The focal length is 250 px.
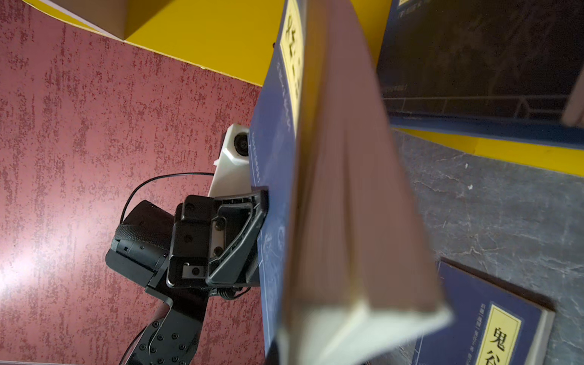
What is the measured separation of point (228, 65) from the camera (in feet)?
0.811

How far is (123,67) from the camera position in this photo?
504 mm

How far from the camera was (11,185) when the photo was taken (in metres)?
0.507

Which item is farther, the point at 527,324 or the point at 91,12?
the point at 527,324

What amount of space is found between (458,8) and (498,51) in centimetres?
5.2

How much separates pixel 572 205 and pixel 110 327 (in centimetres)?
82.4

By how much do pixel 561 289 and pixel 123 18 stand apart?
43.1 cm

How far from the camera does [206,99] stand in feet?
1.760

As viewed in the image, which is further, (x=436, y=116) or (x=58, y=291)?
(x=58, y=291)

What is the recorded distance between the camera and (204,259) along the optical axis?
21.0cm

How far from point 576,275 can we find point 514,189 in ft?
0.293

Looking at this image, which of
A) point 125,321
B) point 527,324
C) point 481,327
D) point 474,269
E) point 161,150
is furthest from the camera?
point 125,321

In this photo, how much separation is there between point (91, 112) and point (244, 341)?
600 millimetres

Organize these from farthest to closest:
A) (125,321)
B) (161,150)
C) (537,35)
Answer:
(125,321) → (161,150) → (537,35)

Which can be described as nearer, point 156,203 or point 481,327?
point 481,327

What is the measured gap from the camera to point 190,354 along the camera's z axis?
0.262 meters

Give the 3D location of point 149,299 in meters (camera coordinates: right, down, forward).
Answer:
(-0.334, 0.259, 0.592)

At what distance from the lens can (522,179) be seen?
25.8 centimetres

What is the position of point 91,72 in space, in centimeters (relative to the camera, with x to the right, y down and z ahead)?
(-38.0, -19.4, 49.7)

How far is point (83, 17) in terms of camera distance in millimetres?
174

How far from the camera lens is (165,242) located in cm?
26.4

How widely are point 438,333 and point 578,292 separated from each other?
0.150 m

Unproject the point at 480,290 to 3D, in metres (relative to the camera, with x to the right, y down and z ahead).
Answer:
(0.203, 0.109, 0.262)
